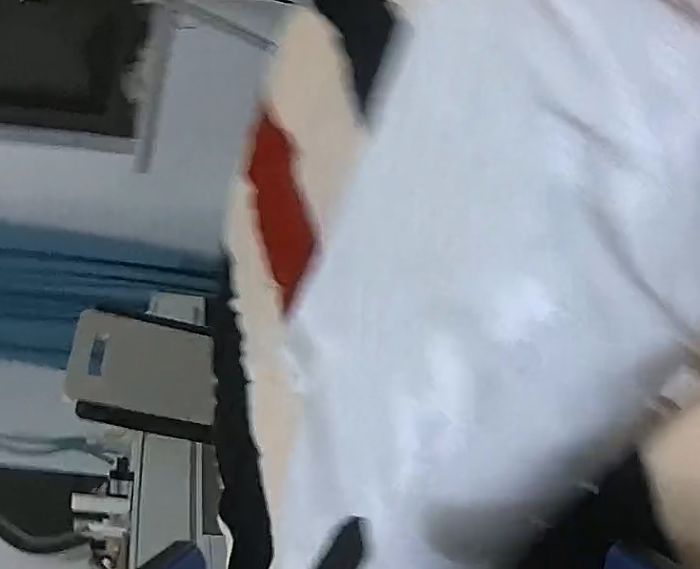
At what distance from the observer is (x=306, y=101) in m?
0.590

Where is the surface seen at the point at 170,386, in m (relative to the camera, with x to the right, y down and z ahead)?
(-0.407, 0.221, 1.544)

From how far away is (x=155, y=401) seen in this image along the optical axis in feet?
4.881

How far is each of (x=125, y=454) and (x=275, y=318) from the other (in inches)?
63.45

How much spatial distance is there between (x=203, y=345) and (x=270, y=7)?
2.684 ft

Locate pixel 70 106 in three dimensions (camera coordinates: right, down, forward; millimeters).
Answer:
(-816, -538, 1921)

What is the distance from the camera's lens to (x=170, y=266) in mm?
2128

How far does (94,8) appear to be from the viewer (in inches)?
69.43

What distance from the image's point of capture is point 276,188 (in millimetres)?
641

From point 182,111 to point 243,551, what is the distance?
61.85 inches

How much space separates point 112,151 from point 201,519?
3.575 ft

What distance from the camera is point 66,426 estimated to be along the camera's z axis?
6.792ft

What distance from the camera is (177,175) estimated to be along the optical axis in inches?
79.29

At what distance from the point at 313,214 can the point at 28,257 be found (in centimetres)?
174.6

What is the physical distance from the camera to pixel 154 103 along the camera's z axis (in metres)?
1.872

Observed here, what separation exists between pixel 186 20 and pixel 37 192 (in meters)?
0.693

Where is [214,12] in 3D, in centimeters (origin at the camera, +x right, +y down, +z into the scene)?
(-31.4, -62.7, 152.2)

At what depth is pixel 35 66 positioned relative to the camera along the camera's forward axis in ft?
6.022
